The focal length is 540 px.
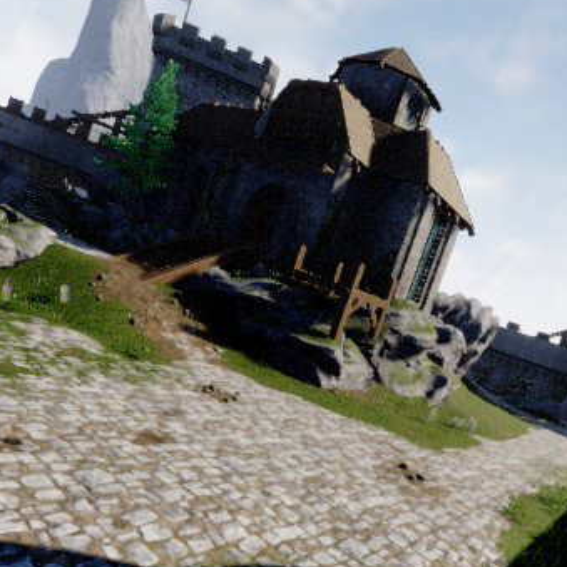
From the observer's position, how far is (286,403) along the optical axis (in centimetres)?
1541

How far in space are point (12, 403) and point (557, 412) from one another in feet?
132

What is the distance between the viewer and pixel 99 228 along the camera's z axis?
94.7 ft

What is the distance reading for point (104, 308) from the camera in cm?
1846

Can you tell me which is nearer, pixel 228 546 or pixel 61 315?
pixel 228 546

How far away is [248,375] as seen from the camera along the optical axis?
17818 mm

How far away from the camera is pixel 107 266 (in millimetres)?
21290

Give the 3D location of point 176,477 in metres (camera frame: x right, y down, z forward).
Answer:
(-1.62, 2.99, 8.07)

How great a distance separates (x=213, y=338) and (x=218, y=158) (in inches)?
716

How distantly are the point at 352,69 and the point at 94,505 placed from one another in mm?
28725

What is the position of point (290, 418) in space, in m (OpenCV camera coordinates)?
(0.21, 3.59, 13.77)

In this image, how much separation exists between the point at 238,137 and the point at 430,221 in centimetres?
1355

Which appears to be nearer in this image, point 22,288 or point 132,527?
point 132,527

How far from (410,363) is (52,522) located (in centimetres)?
1981

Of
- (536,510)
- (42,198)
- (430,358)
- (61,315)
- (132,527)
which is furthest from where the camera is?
(42,198)

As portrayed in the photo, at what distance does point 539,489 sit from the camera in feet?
49.0

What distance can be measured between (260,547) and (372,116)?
25.8 metres

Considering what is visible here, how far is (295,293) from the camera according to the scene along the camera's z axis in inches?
858

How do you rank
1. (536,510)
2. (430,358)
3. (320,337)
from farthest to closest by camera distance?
(430,358)
(320,337)
(536,510)

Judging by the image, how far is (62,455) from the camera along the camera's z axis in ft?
25.2

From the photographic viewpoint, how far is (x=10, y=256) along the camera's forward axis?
19.1m

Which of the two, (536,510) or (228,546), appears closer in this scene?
(228,546)

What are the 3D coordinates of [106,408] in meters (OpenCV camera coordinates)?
(-3.30, 2.41, 10.23)
